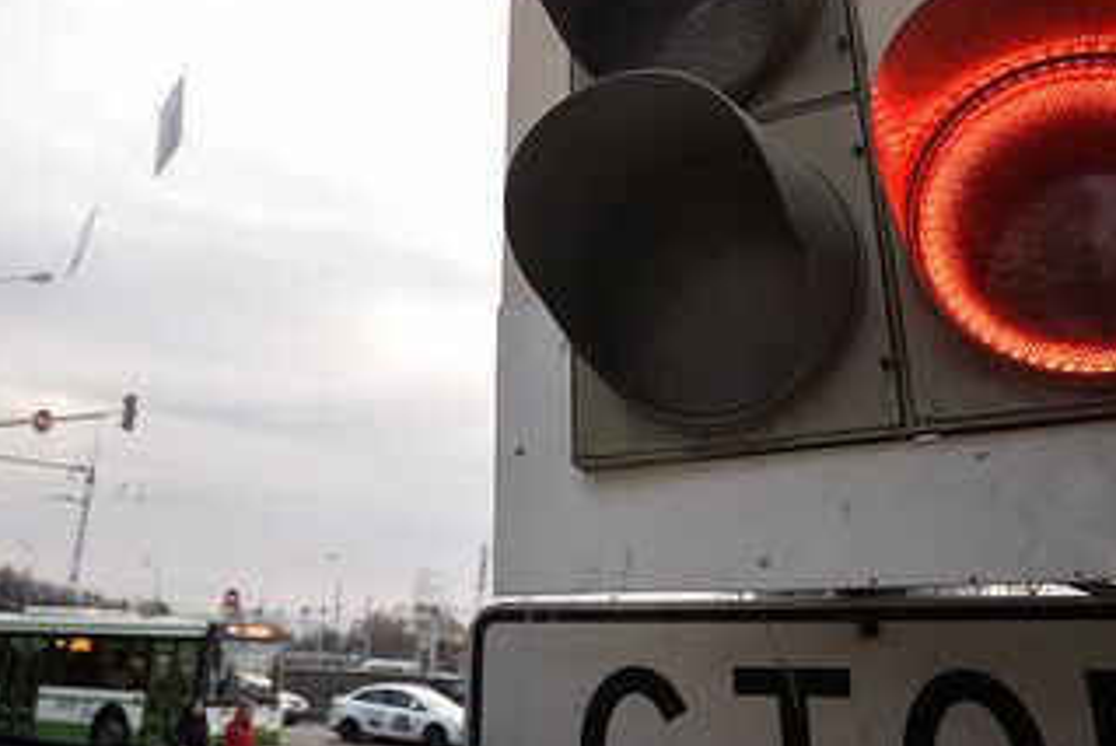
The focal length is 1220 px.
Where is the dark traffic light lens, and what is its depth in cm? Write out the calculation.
Position in the image: (683, 246)
Opposite edges: (547, 113), (813, 376)
Apparent size = √((813 − 547)² + (376 − 113)²) = 374 px
True size ≈ 29.1 cm
Distance = focal length × true size / apparent size = 1220 × 29.1 / 374 = 94.9 cm
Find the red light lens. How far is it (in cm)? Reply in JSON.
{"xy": [1079, 159], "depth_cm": 89.1}
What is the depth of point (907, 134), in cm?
90.6
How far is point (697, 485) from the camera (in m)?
0.93
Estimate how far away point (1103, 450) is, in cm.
87.4
